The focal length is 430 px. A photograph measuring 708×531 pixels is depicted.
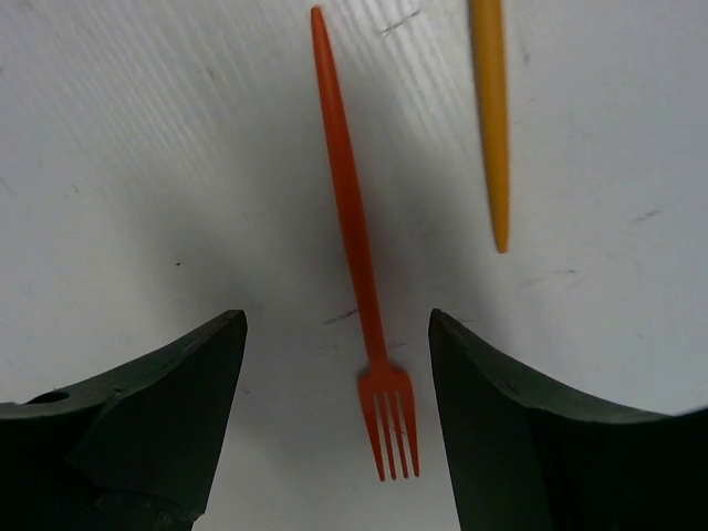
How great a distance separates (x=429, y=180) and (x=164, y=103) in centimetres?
9.1

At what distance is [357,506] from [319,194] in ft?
0.513

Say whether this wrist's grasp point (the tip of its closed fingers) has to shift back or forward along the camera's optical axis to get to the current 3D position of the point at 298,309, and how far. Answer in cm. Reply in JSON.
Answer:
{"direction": "forward", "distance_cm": 1.9}

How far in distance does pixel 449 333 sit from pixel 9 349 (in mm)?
180

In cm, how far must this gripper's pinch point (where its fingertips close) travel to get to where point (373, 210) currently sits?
4.0

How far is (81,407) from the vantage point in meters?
0.065

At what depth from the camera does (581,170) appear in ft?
0.481

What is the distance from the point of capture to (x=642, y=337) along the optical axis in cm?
17.3

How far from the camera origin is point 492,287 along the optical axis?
164mm

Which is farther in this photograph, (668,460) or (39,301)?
(39,301)

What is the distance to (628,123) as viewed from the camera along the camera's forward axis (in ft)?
0.460

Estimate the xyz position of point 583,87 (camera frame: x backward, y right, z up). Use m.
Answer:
(-0.136, 0.073, 0.058)

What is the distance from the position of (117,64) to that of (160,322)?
9.3 centimetres

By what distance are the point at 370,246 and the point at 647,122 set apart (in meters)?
0.100

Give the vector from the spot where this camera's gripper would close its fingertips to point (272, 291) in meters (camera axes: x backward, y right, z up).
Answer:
(-0.017, -0.025, 0.009)

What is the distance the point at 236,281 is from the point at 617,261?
0.143m

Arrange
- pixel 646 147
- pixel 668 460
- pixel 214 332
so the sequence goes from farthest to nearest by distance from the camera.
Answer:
pixel 646 147, pixel 214 332, pixel 668 460

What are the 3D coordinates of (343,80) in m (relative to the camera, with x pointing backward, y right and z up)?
(-0.136, -0.003, 0.060)

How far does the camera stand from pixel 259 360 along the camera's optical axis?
0.178m

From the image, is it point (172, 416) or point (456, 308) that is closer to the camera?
point (172, 416)

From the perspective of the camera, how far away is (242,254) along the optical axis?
160 millimetres

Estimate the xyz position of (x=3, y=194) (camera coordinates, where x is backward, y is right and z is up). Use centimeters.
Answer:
(-15.2, -12.4, 2.8)

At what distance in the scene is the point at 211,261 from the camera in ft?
0.529

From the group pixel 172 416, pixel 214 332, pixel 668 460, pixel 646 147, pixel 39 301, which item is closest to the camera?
pixel 668 460

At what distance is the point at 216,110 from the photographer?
0.140 meters

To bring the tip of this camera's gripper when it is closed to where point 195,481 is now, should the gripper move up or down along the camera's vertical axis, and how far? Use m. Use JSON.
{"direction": "down", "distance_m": 0.034}

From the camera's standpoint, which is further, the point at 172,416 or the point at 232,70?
the point at 232,70
